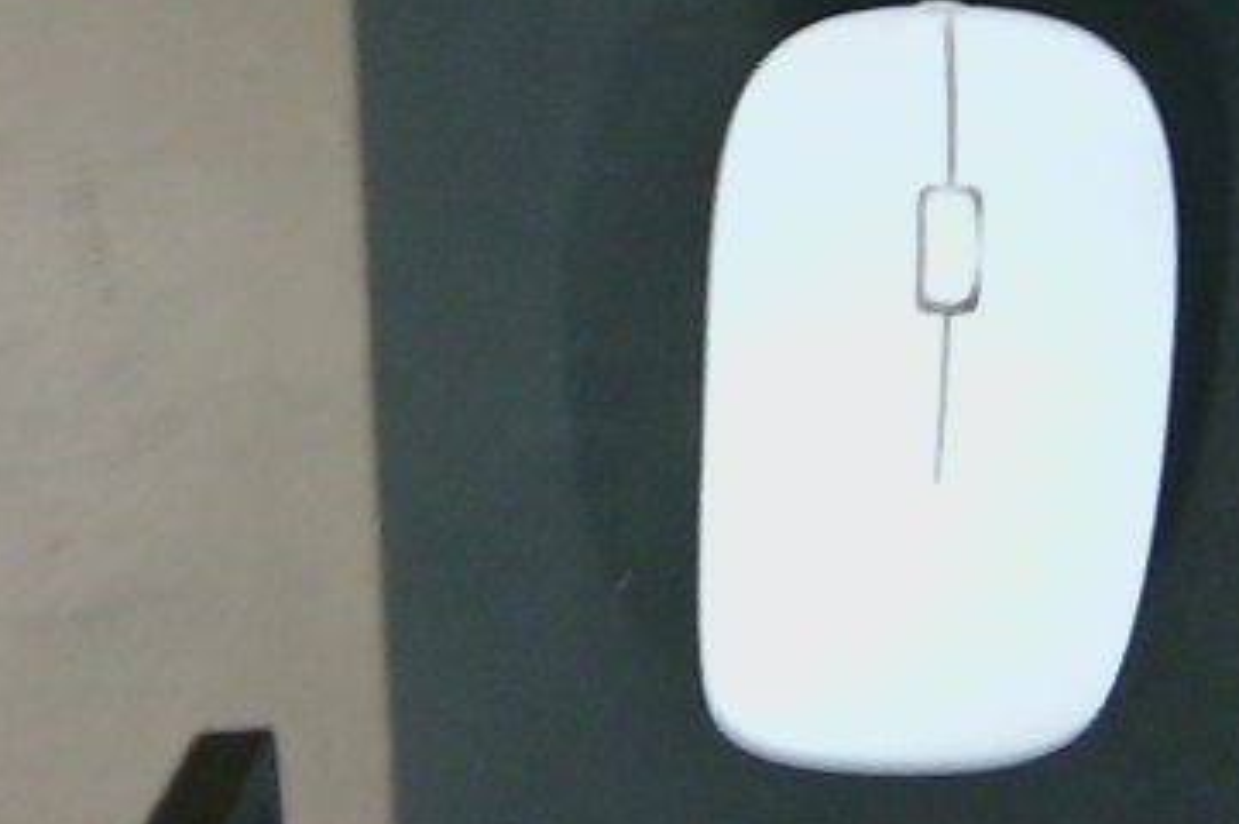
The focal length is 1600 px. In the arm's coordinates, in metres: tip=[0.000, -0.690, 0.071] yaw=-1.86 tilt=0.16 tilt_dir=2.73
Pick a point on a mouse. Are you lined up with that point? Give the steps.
Mouse: pixel (942, 231)
Where the gripper would land: (738, 532)
Gap right in the image ~ 0.024 m
Gap up in the image ~ 0.041 m
Image right, in the arm's axes = (cos(yaw), sin(yaw)) = (cos(-1.86), sin(-1.86)) = (-0.285, -0.958)
Image up, in the arm's axes = (-sin(yaw), cos(yaw)) = (0.958, -0.285)
Move = gap right * image right + gap up * image up = 0.024 * (-0.285, -0.958) + 0.041 * (0.958, -0.285) = (0.032, -0.035) m
Goal = tip + move = (0.000, -0.690) + (0.032, -0.035) = (0.032, -0.725) m
Length of the move = sqrt(0.032**2 + (-0.035)**2) = 0.047 m
Lined up (within 0.02 m)? 0.047 >= 0.02, so no
